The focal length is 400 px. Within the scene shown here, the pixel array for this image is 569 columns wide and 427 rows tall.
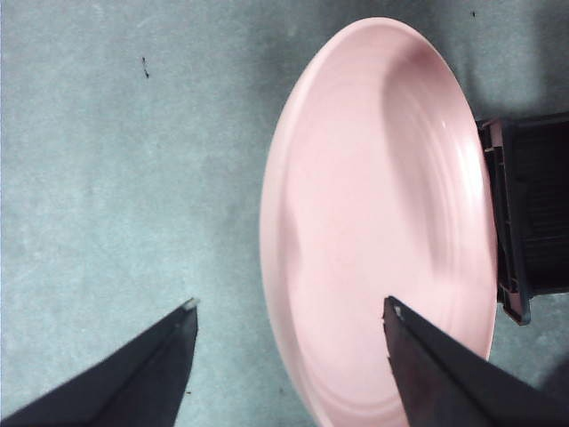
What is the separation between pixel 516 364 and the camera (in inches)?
10.97

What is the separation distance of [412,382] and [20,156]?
0.34 meters

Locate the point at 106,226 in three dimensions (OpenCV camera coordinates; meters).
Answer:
(-0.145, 0.010, 0.317)

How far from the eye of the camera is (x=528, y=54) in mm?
265

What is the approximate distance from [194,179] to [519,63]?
9.37 inches

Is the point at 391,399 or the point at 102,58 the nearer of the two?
the point at 391,399

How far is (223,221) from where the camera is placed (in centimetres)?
30.3

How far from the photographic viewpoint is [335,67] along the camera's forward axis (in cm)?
17.1

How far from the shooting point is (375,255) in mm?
221

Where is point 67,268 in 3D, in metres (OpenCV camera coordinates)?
(-0.179, 0.043, 0.324)

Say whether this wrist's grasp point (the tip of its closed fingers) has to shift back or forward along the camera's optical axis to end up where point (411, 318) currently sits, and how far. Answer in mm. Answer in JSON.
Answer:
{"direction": "back", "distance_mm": 17}

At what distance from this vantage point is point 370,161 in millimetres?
220

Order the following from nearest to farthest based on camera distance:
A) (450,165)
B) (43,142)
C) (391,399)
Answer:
(391,399) < (450,165) < (43,142)

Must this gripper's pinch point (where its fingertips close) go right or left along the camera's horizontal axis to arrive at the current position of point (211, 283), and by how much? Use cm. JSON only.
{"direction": "left", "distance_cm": 6.2}

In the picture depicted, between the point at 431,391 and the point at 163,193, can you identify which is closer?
the point at 431,391

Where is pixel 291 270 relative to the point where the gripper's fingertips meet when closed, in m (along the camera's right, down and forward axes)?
(-0.001, -0.007, 0.040)

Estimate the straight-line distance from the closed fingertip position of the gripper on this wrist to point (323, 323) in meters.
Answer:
0.06

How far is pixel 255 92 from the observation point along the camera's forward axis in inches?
11.56

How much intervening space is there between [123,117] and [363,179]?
199 mm

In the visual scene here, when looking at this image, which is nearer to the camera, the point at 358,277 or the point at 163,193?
the point at 358,277

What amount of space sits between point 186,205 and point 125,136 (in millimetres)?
71

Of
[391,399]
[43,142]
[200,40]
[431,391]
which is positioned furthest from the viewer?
[43,142]

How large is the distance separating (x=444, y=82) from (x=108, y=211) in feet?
0.84

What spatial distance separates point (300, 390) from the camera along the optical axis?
136 millimetres

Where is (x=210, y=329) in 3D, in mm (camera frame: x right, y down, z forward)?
(-62, 89, 310)

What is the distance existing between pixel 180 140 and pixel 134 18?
3.84 inches

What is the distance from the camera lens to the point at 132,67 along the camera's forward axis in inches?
12.06
